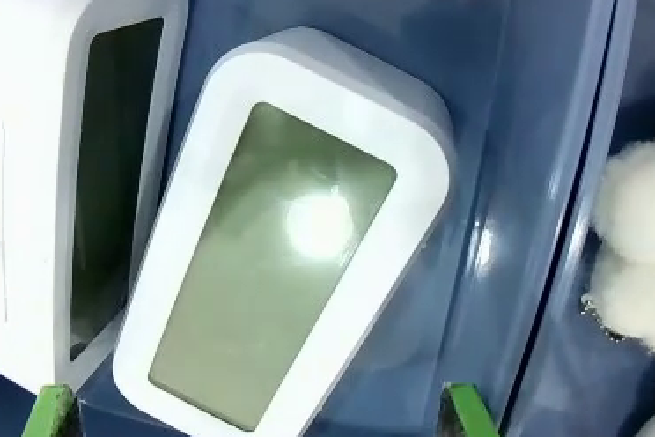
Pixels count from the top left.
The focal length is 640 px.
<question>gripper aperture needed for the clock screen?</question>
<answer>4 centimeters</answer>
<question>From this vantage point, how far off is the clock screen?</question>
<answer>18 centimeters</answer>
